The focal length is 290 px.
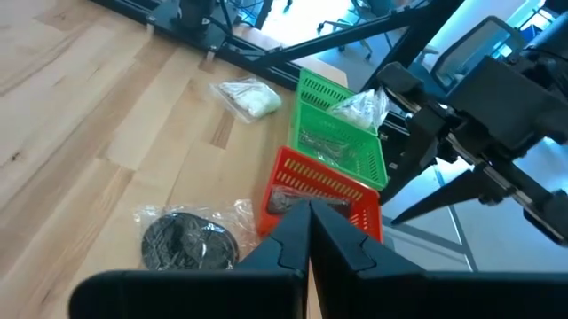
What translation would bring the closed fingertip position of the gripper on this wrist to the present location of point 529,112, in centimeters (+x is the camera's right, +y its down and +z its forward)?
(12.5, -4.6, 4.9)

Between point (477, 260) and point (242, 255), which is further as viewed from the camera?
point (477, 260)

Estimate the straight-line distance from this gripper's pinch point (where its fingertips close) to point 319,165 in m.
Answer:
0.27

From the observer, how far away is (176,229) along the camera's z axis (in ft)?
0.97

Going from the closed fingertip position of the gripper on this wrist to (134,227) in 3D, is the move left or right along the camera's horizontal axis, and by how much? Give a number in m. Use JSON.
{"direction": "left", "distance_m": 0.161}

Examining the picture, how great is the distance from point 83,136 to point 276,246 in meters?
0.34

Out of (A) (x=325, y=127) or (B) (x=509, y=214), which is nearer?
(A) (x=325, y=127)

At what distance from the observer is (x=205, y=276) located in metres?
0.03

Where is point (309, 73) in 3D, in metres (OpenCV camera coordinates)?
(0.043, -0.163, 0.526)

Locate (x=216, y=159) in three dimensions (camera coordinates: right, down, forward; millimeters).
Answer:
(-93, -4, 385)

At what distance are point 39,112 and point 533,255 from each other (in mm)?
3015

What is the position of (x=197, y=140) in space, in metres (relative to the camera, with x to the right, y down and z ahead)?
(-0.120, -0.030, 0.391)

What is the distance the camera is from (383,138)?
626 millimetres

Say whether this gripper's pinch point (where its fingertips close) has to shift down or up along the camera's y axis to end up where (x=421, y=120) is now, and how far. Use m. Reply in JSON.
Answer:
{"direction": "up", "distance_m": 0.052}

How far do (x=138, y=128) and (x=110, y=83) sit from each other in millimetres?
86

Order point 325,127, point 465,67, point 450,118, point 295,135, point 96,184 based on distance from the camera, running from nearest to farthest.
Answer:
point 450,118 < point 96,184 < point 295,135 < point 325,127 < point 465,67

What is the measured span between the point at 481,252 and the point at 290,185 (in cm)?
213.1

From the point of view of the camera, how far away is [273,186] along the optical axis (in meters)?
0.35

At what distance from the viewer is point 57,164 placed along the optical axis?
0.951 feet

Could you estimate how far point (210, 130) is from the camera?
1.352ft

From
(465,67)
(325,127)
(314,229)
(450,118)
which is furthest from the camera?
(465,67)

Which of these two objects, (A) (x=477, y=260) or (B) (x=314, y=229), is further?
(A) (x=477, y=260)

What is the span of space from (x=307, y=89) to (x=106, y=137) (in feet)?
1.14

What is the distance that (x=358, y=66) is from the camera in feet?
9.73

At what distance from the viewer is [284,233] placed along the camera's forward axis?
0.246ft

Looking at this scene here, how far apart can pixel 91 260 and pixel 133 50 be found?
1.093 feet

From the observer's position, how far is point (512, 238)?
2.23 m
